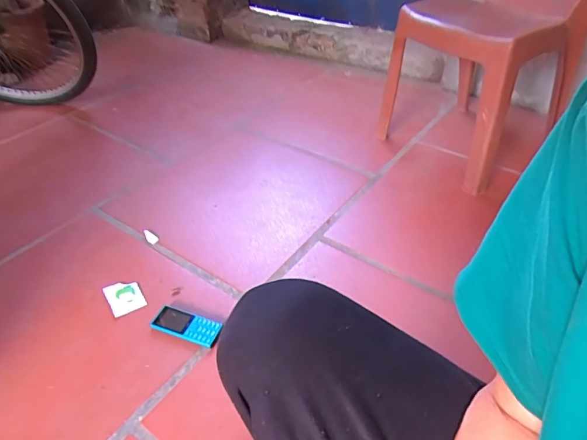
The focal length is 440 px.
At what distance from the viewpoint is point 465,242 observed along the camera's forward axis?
97.2 cm

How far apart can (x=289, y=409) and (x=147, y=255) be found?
2.339 ft

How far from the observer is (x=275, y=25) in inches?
81.42

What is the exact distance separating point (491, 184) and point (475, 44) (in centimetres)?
34.4

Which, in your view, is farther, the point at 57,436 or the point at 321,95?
the point at 321,95

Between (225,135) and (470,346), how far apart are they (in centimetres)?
91.4

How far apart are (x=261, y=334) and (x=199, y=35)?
1.965m

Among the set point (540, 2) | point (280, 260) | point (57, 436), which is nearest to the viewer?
point (57, 436)

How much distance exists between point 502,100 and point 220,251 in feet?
2.325

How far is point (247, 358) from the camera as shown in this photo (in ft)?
0.965

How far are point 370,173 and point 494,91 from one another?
369 millimetres

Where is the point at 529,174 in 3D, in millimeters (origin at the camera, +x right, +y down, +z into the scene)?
(144, -28, 265)

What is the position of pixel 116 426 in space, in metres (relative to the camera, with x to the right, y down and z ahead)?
(-0.270, 0.315, 0.666)

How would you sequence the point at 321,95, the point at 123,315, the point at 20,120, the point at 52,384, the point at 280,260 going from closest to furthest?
the point at 52,384, the point at 123,315, the point at 280,260, the point at 20,120, the point at 321,95

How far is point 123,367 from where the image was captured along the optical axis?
0.733 meters

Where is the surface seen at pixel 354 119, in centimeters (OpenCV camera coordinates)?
(20.2, -33.0, 143.5)

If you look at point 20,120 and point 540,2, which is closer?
point 540,2

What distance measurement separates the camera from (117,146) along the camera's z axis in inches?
48.33

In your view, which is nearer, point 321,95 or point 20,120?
point 20,120

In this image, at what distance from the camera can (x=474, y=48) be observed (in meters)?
0.967

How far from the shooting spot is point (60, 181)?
45.38 inches

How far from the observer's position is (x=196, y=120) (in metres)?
1.411

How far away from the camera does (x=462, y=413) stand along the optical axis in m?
0.333
